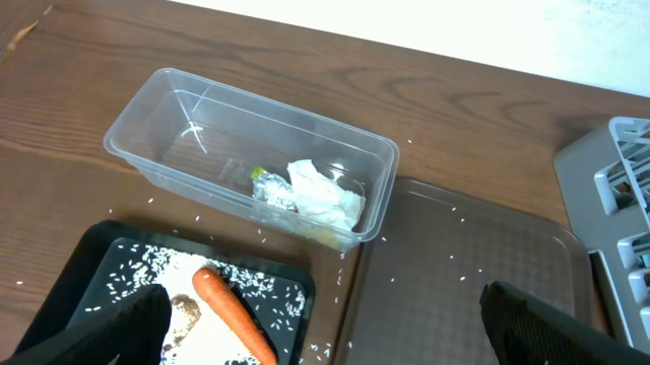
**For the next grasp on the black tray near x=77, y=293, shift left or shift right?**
Going by the photo, left.

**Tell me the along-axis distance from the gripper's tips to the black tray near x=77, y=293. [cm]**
About 20.4cm along the axis.

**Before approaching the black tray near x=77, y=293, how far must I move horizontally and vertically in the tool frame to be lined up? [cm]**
It's 28.2cm left and 20.3cm down in the gripper's frame.

